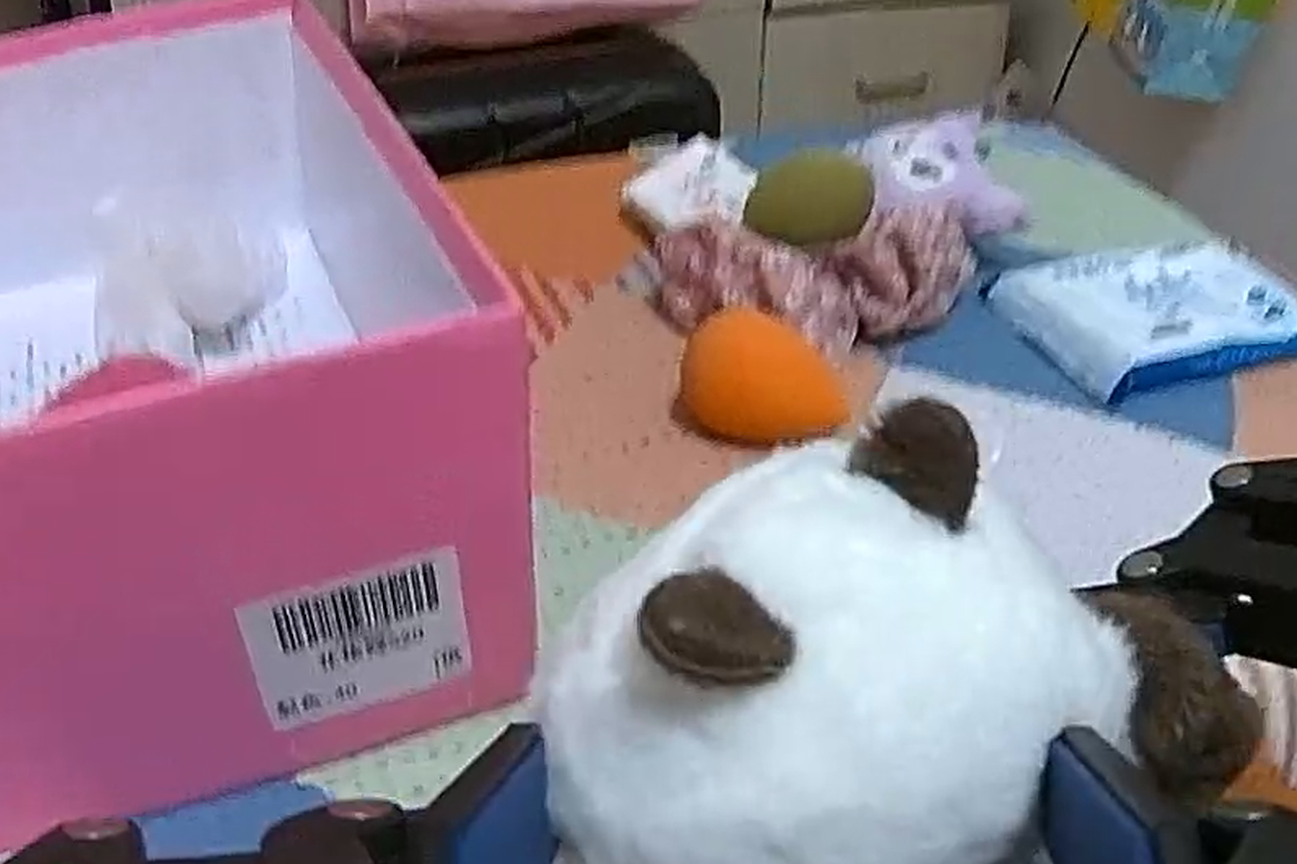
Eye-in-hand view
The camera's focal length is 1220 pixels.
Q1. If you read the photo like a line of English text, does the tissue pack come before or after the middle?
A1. after

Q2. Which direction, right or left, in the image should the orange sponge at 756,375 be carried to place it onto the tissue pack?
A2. right

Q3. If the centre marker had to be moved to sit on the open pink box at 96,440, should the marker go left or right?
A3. left

